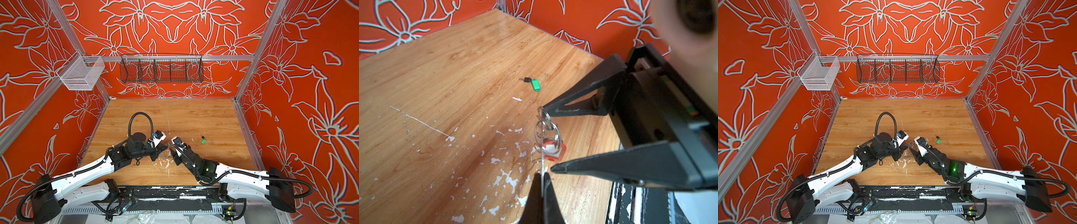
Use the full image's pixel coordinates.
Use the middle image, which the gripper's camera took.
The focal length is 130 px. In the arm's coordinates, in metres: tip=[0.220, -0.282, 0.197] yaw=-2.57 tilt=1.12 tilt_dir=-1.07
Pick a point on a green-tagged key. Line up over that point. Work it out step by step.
Green-tagged key: pixel (535, 85)
Spot straight below the gripper: (526, 197)
Offset right in the image: about 0.008 m
Offset up in the image: about 0.275 m
Image right, in the arm's axes = (cos(yaw), sin(yaw)) = (cos(-2.57), sin(-2.57)) = (-0.841, -0.541)
Image up, in the arm's axes = (-sin(yaw), cos(yaw)) = (0.541, -0.841)
Move = offset right * image right + offset up * image up = 0.008 * (-0.841, -0.541) + 0.275 * (0.541, -0.841) = (0.142, -0.236) m
Target = tip + move = (0.220, -0.282) + (0.142, -0.236) = (0.362, -0.518) m
Length of the move = sqrt(0.142^2 + (-0.236)^2) = 0.275 m
Lined up already (within 0.02 m)? 0.275 >= 0.02, so no
